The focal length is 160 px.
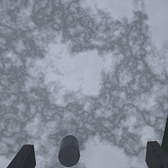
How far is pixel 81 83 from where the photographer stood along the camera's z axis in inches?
11.56

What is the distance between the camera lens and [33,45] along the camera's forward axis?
28.9 cm

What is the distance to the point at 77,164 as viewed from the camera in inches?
11.33

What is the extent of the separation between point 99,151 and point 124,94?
116mm

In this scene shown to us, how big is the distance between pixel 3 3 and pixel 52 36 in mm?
98

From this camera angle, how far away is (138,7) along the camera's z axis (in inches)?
12.12

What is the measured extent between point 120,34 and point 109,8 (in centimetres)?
5.5

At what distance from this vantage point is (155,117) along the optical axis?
0.30m

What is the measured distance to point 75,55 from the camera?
295mm

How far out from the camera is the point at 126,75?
0.30 meters

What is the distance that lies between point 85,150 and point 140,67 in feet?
0.62

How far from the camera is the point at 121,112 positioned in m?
0.30

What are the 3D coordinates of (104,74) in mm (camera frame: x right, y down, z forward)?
(40, -17, 298)

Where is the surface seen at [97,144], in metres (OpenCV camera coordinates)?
(0.025, 0.111, 0.292)

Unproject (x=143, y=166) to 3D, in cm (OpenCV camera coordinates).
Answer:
(11.4, 15.8, 29.7)

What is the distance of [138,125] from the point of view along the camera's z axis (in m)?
0.30
